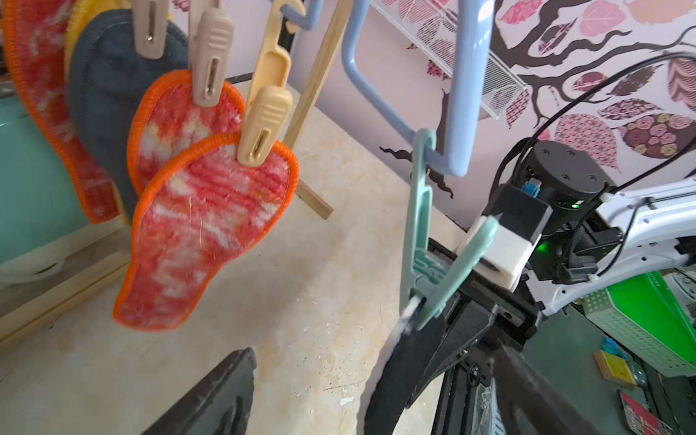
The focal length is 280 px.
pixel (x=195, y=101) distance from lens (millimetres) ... 168
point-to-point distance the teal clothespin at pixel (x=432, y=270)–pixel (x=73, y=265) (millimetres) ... 431
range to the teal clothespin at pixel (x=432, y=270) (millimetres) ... 127
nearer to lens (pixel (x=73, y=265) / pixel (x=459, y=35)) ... pixel (x=459, y=35)
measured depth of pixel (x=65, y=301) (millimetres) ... 326
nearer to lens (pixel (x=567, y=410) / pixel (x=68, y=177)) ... pixel (x=567, y=410)
